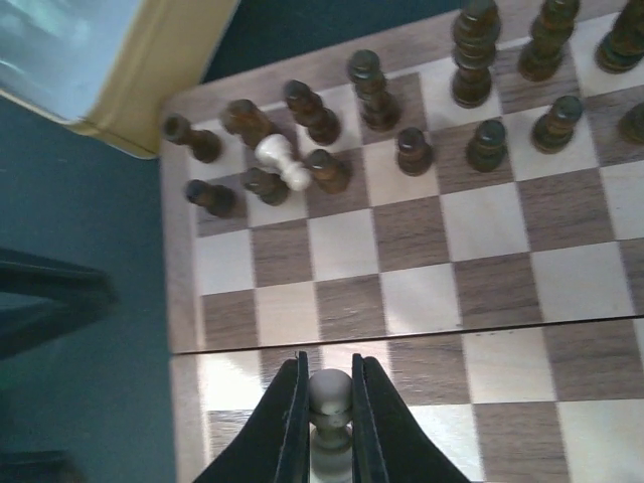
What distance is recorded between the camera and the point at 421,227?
0.172 m

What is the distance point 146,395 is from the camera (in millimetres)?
230

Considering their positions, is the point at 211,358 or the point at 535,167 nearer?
the point at 535,167

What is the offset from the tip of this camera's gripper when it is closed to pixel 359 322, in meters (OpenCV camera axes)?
(0.016, 0.002, 0.079)

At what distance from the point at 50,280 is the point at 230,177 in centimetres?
10.6

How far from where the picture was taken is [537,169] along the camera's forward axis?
6.31 inches

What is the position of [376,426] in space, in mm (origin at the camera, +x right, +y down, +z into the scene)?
(9, 28, 60)

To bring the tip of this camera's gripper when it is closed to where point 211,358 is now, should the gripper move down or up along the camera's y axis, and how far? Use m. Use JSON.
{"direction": "down", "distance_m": 0.024}

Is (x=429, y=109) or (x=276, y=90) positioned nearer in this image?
(x=429, y=109)

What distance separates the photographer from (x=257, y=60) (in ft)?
0.774

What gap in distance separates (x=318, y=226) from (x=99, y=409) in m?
0.182

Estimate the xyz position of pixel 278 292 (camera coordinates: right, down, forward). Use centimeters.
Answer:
(-1.9, 2.4, 18.8)

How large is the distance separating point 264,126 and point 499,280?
121 millimetres

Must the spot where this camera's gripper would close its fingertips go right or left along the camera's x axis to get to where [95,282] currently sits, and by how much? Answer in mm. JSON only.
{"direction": "left", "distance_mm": 70}

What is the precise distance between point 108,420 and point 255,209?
16.2 centimetres

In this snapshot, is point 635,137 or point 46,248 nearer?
point 635,137

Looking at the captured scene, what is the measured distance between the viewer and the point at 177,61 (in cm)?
22.4

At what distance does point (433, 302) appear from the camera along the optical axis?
166 millimetres

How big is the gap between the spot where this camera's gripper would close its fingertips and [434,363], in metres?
0.084

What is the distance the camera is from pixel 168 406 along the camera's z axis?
225 millimetres

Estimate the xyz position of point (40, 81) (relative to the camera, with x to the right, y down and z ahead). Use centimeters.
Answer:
(-21.0, -12.2, 29.5)

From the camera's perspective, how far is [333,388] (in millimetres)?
87

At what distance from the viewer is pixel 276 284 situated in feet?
0.620

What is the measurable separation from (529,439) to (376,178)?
0.122m

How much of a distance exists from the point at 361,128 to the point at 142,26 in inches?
4.86

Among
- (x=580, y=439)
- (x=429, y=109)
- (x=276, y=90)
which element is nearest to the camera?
(x=580, y=439)

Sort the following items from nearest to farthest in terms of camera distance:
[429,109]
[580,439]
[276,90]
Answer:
[580,439]
[429,109]
[276,90]
